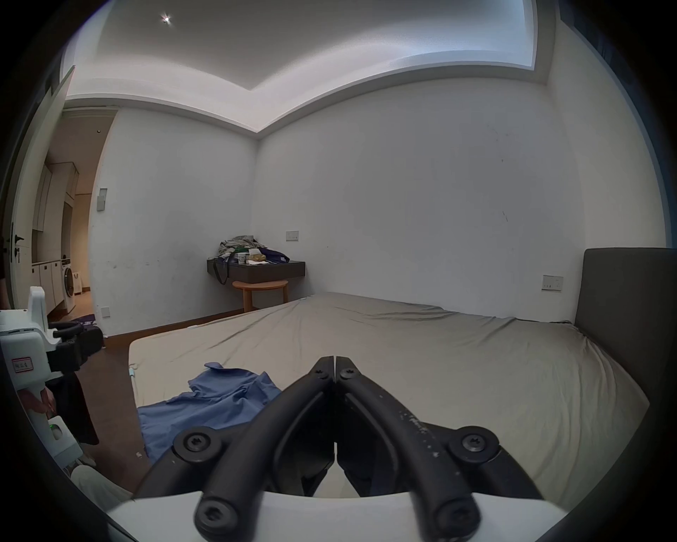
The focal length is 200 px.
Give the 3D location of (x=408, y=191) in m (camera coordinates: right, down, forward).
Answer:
(0.497, -0.572, 1.302)

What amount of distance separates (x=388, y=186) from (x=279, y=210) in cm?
119.7

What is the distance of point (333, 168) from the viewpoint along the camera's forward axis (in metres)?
1.621

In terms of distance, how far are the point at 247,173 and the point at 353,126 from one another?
1.442 meters

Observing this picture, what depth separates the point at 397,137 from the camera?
50.56 inches

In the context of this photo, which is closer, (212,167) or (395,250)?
(395,250)

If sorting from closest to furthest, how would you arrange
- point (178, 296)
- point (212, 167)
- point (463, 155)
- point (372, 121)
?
point (463, 155), point (372, 121), point (178, 296), point (212, 167)

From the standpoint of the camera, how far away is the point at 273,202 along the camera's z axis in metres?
2.063

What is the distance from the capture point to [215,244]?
76.01 inches

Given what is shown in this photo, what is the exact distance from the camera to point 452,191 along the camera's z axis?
44.59 inches

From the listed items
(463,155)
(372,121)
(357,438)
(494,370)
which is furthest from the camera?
(372,121)

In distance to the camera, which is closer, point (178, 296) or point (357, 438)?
point (357, 438)

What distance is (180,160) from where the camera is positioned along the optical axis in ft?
4.673

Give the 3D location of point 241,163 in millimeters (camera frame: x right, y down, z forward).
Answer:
(-1201, -1331, 2040)

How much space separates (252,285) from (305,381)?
1.407 m

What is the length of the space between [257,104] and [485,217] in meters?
2.577

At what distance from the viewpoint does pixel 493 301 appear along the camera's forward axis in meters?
1.041

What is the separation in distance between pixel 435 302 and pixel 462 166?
3.160ft

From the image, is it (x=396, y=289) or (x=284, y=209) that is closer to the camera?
(x=396, y=289)

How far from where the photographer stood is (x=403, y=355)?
2.246 ft

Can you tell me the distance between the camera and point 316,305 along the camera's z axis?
1306 mm

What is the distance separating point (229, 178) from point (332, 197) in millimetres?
1335

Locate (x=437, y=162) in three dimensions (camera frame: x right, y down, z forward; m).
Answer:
(0.691, -0.762, 1.156)
